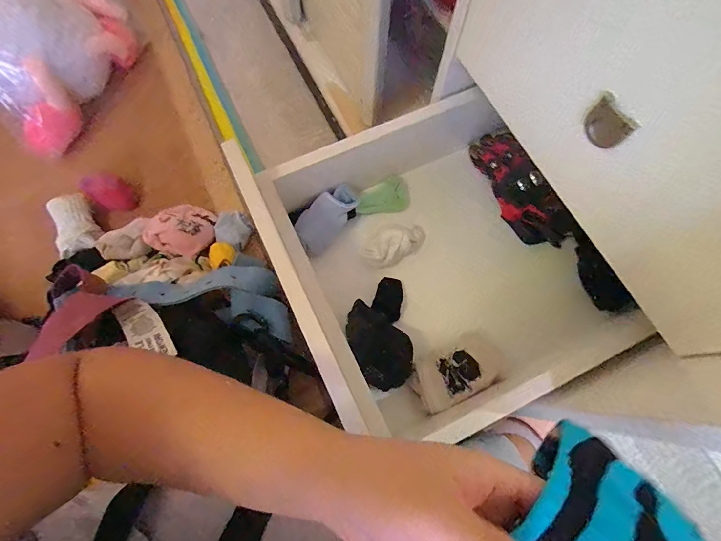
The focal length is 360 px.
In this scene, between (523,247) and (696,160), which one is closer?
(696,160)

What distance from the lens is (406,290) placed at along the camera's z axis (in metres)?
0.518

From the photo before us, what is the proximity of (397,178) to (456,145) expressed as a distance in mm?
114

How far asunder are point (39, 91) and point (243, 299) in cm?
49.5

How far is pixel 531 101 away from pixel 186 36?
63.7 cm

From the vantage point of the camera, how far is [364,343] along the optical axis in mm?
468

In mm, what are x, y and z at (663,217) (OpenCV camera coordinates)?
(277, -49, 329)

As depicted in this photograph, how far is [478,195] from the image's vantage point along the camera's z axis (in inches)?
23.08

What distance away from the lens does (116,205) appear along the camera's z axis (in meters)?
0.609

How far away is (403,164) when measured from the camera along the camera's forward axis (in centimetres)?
55.9

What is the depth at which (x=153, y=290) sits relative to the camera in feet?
1.520

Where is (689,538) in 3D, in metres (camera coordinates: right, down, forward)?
(0.154, 0.125, 0.167)

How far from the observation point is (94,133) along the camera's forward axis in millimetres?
657

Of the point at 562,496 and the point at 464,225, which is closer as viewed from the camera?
the point at 562,496

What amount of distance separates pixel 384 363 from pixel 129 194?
1.680 ft

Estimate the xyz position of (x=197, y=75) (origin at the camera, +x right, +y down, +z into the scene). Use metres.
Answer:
(-0.301, -0.360, 0.663)

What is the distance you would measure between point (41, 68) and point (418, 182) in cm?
60.9

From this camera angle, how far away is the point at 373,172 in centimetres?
54.4

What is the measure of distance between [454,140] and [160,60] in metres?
0.608

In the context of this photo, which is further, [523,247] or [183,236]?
[523,247]

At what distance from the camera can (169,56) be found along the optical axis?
0.726 metres

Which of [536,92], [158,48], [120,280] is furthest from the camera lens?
[158,48]

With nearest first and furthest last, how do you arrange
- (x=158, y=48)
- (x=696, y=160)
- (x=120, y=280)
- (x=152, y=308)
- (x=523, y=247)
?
(x=696, y=160)
(x=152, y=308)
(x=120, y=280)
(x=523, y=247)
(x=158, y=48)
